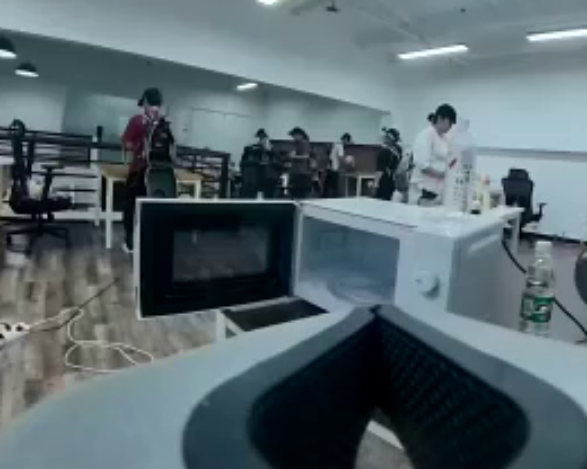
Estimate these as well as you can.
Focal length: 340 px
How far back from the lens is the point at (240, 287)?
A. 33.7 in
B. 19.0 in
A
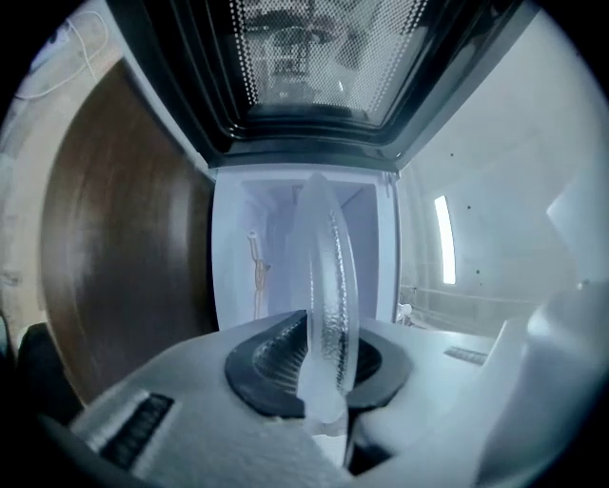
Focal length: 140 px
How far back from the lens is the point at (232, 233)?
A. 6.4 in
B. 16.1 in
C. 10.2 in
A
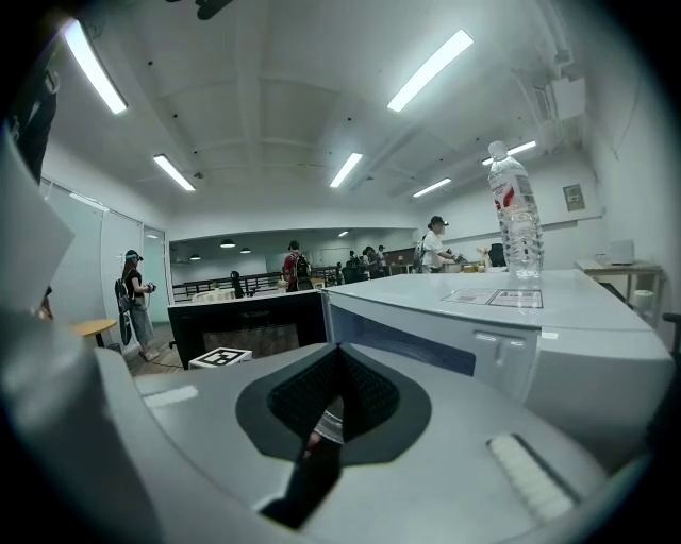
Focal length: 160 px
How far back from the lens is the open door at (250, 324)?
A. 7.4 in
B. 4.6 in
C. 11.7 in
C
